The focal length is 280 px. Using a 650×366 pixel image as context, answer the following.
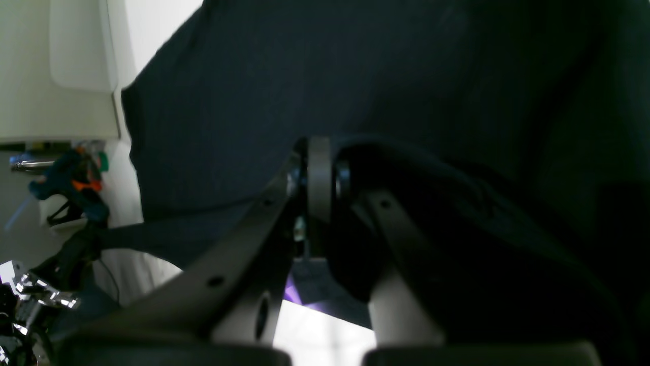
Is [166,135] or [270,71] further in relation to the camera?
[166,135]

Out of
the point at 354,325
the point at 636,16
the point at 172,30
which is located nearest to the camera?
the point at 636,16

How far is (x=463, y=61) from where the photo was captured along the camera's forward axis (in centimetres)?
15.0

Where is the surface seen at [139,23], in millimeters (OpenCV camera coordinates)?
(-308, -266, 458)

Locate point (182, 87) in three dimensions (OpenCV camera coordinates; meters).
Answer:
(-0.192, -0.129, 0.372)

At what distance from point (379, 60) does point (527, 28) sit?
80 mm

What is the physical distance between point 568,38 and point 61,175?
103.5 centimetres

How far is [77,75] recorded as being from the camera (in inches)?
21.39

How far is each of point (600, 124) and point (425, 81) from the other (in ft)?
0.27

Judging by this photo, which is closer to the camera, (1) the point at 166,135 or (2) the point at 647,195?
(2) the point at 647,195

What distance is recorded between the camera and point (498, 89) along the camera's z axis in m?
0.14

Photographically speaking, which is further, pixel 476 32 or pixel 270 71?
pixel 270 71

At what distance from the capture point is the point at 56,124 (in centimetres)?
52.6

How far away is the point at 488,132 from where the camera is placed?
0.14m

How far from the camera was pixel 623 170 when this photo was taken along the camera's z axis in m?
0.12

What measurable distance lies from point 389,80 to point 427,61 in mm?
25

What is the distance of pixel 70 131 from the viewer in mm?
543

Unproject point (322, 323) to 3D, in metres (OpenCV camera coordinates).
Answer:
(-0.002, 0.118, 0.234)

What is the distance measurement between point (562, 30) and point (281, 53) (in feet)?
0.63

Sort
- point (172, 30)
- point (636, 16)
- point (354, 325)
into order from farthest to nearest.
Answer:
point (172, 30), point (354, 325), point (636, 16)

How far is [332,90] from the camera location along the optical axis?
0.21m

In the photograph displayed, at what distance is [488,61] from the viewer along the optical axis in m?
0.14

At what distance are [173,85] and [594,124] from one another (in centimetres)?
44.1
